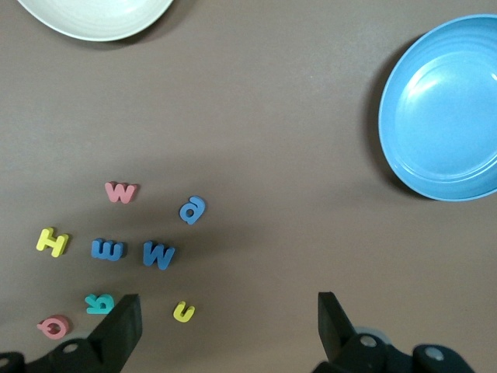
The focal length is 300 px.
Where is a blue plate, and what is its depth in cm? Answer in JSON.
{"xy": [439, 99], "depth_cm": 34.2}
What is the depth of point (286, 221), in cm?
37.9
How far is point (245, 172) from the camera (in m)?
0.37
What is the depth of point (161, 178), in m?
0.37
